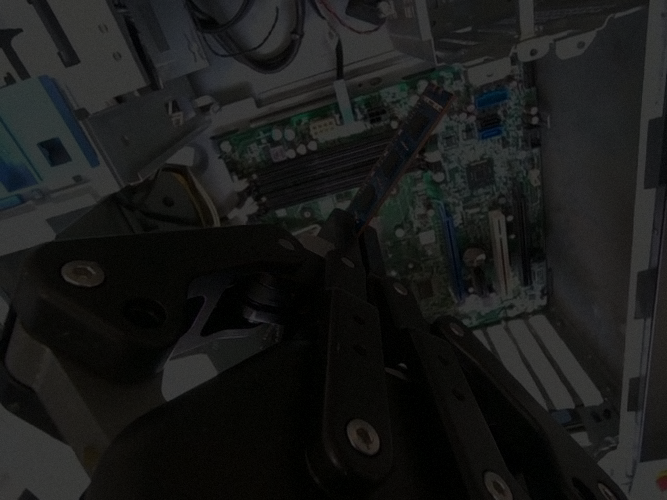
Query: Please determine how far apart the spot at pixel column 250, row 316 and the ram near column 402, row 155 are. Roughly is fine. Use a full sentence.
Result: Between the spot at pixel column 250, row 316 and the ram near column 402, row 155, the distance is 8 centimeters.
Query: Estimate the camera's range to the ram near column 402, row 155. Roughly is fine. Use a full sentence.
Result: Relative to the camera, the ram near column 402, row 155 sits at a depth of 15 centimeters.
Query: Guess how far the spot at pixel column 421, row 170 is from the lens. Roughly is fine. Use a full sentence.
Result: The camera sees the spot at pixel column 421, row 170 at a depth of 33 centimeters.
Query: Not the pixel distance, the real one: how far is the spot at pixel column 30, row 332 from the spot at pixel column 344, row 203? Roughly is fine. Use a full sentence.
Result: The 3D distance between the spot at pixel column 30, row 332 and the spot at pixel column 344, row 203 comes to 29 centimeters.
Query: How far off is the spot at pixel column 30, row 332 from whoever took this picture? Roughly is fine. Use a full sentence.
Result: Measured from the camera, the spot at pixel column 30, row 332 is 7 centimeters away.
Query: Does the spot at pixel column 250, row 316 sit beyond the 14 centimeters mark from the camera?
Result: No.
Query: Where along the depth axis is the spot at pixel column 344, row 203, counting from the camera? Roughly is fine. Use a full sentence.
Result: The spot at pixel column 344, row 203 appears at a camera distance of 35 centimeters.
